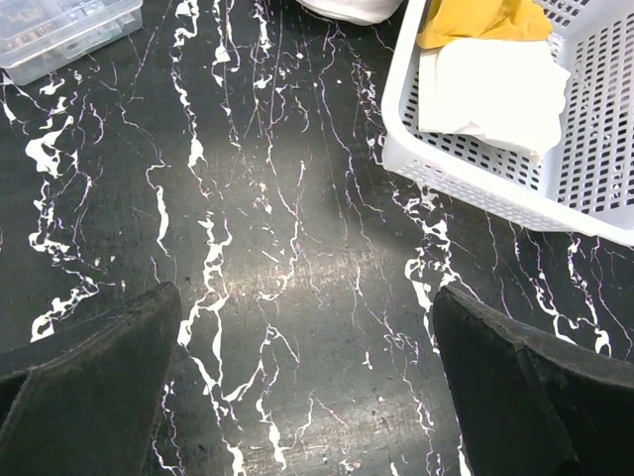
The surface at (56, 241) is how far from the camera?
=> 34.3 cm.
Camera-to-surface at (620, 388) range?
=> 6.1 cm.
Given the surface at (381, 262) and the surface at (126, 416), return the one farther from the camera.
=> The surface at (381, 262).
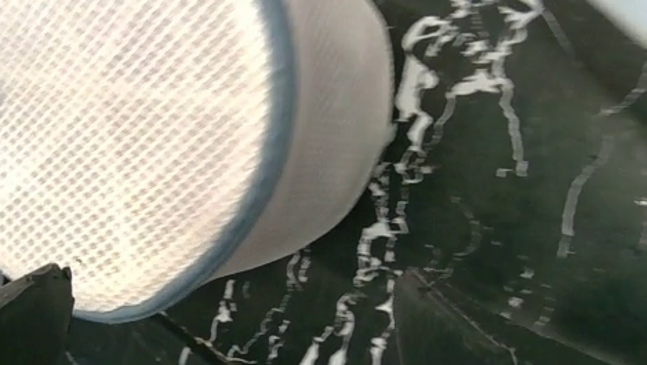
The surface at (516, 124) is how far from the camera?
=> 27.7 cm.
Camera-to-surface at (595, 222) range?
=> 25.8 cm.
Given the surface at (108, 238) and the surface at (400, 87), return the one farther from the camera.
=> The surface at (400, 87).
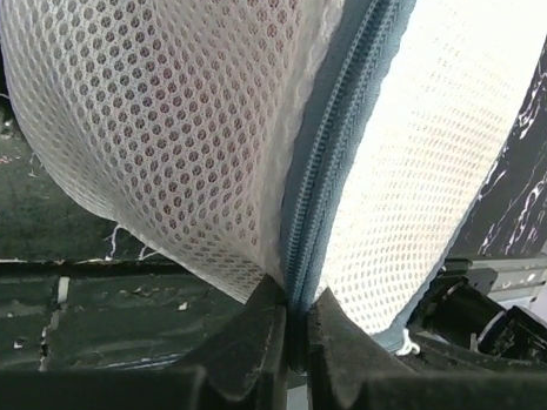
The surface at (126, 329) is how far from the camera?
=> 28.8 cm.
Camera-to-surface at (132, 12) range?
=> 14.0 cm.
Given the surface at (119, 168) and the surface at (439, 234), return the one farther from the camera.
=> The surface at (439, 234).
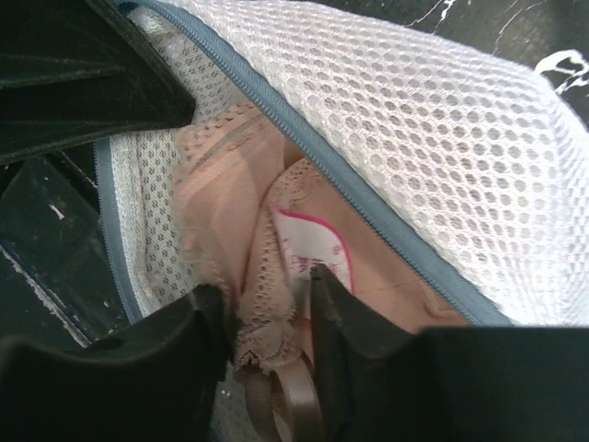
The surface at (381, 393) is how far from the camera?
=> 4.9 cm.
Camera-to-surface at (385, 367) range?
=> 4.3 cm.
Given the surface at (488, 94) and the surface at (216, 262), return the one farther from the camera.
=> The surface at (216, 262).
